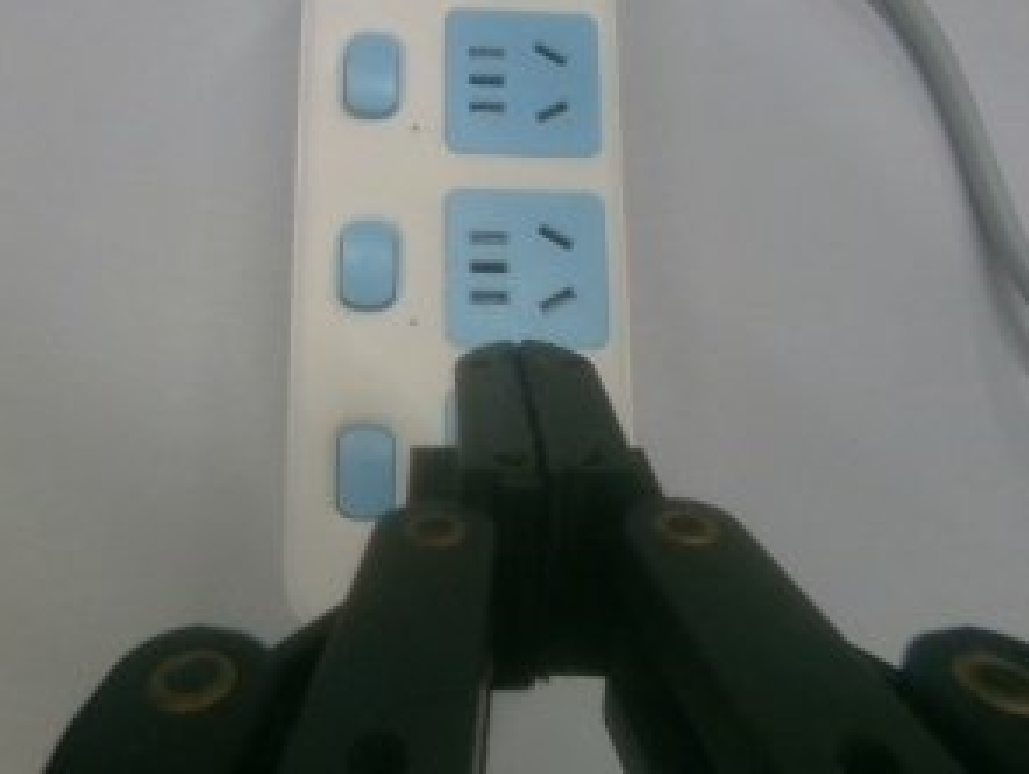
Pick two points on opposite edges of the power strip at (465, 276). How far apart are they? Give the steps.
True size ≈ 6.9 cm
Endpoints: (295, 276), (624, 276)
Apparent size = 624 - 295 = 329 px
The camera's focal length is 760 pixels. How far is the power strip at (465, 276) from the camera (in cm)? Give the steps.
Depth = focal length × true size / apparent size = 760 × 6.9 / 329 = 15.9 cm
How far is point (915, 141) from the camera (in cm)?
20.6
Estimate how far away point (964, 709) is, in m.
0.053
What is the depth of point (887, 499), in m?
0.190
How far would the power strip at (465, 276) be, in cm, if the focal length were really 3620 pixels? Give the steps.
Depth = focal length × true size / apparent size = 3620 × 6.9 / 329 = 75.9 cm
